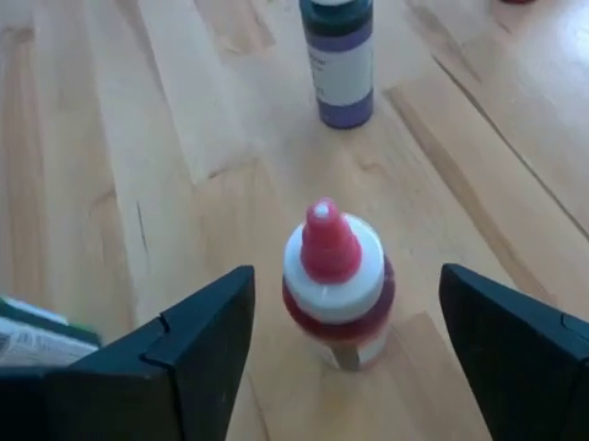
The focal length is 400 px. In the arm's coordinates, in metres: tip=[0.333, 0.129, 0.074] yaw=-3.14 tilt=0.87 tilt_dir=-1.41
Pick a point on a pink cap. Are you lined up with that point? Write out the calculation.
Pink cap: at (331, 250)
Spot straight below the gripper: (358, 287)
Error right in the image ≈ -0.003 m
Error up in the image ≈ 0.001 m
Image right, in the arm's axes = (cos(yaw), sin(yaw)) = (cos(-3.14), sin(-3.14)) = (-1.000, -0.002)
Image up, in the arm's axes = (-sin(yaw), cos(yaw)) = (0.002, -1.000)
Move = error right × image right + error up × image up = -0.003 × (-1.000, -0.002) + 0.001 × (0.002, -1.000) = (0.003, -0.001) m
New position = tip + move = (0.333, 0.129) + (0.003, -0.001) = (0.336, 0.128) m
Distance to move = √(0.003² + (-0.001)²) = 0.003 m
Lined up (within 0.02 m)? 0.003 < 0.02, so yes
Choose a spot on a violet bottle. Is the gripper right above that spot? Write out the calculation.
Violet bottle: at (340, 61)
Spot straight below the gripper: (358, 287)
Error right in the image ≈ -0.007 m
Error up in the image ≈ 0.129 m
Image right, in the arm's axes = (cos(yaw), sin(yaw)) = (cos(-3.14), sin(-3.14)) = (-1.000, -0.002)
Image up, in the arm's axes = (-sin(yaw), cos(yaw)) = (0.002, -1.000)
Move = error right × image right + error up × image up = -0.007 × (-1.000, -0.002) + 0.129 × (0.002, -1.000) = (0.007, -0.129) m
New position = tip + move = (0.333, 0.129) + (0.007, -0.129) = (0.340, 0.000) m
Distance to move = √(0.007² + (-0.129)²) = 0.129 m
Lined up (within 0.02 m)? 0.129 ≥ 0.02, so no
